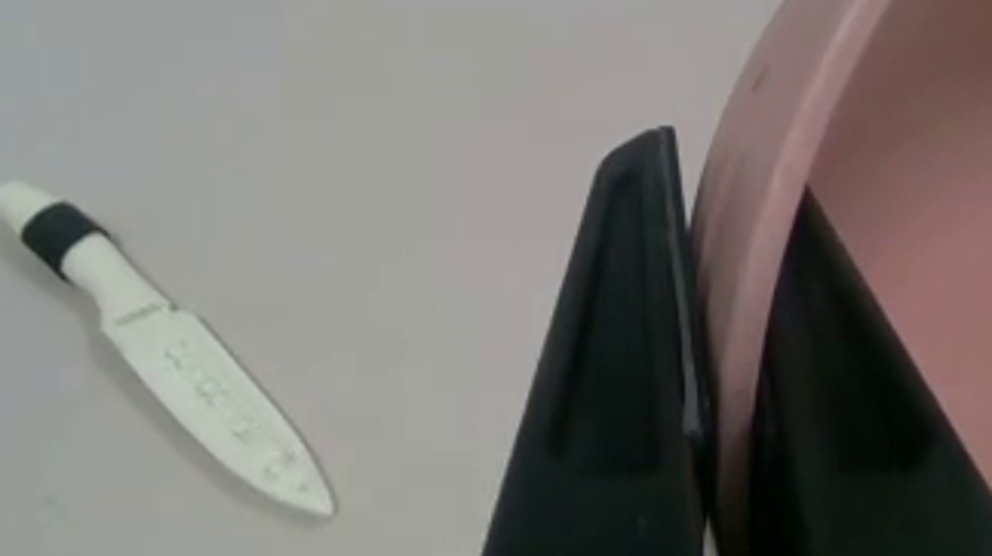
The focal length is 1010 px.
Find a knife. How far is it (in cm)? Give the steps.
Pixel: (170, 357)
Edge pixels: (136, 375), (197, 319)
Apparent size = √((197 - 136)² + (375 - 319)²) = 83 px
Real size ≈ 2.7 cm
Distance = focal length · real size / apparent size = 1010 · 2.7 / 83 = 32.9 cm
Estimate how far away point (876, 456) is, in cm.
7.8
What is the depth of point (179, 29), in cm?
50.9
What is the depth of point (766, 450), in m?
0.081
